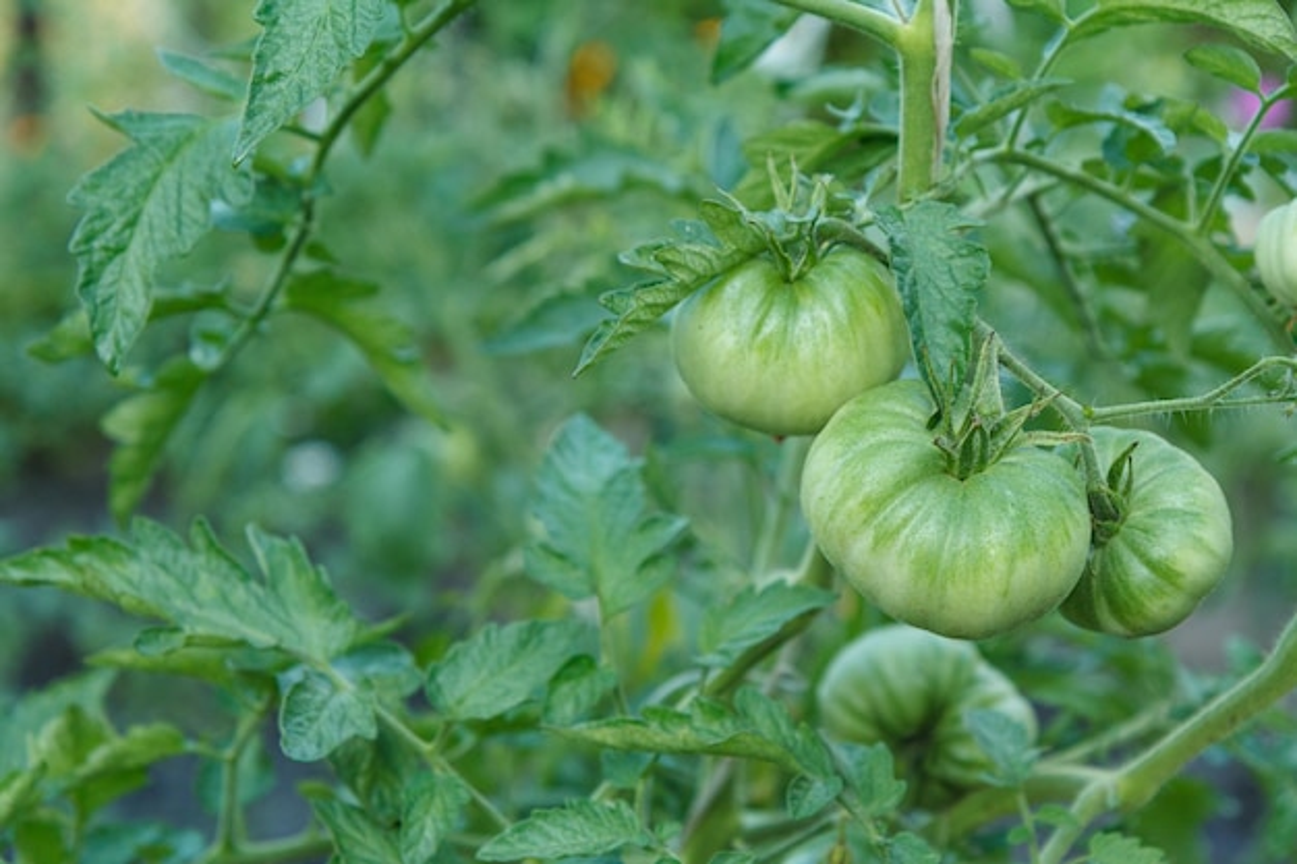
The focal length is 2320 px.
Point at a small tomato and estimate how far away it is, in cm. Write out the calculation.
Location: (790, 340)
Endpoints: (676, 367), (902, 313)
Apparent size = √((902 - 676)² + (367 - 313)²) = 232 px
Real size ≈ 6.6 cm
Distance = focal length · real size / apparent size = 2320 · 6.6 / 232 = 66.0 cm
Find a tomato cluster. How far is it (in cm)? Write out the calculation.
Location: (914, 485)
Endpoints: (678, 311), (1188, 610)
Apparent size = √((1188 - 678)² + (610 - 311)²) = 591 px
Real size ≈ 16.5 cm
Distance = focal length · real size / apparent size = 2320 · 16.5 / 591 = 64.8 cm
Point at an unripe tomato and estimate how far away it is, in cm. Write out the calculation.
Location: (941, 519)
Endpoints: (806, 456), (1074, 583)
Apparent size = √((1074 - 806)² + (583 - 456)²) = 297 px
Real size ≈ 7.9 cm
Distance = focal length · real size / apparent size = 2320 · 7.9 / 297 = 61.7 cm
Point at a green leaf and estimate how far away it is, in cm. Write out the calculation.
Location: (146, 216)
Endpoints: (96, 349), (195, 117)
Apparent size = √((195 - 96)² + (349 - 117)²) = 252 px
Real size ≈ 7.8 cm
Distance = focal length · real size / apparent size = 2320 · 7.8 / 252 = 71.8 cm
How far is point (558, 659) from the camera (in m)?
0.755
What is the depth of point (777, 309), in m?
0.659
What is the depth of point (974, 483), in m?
0.627
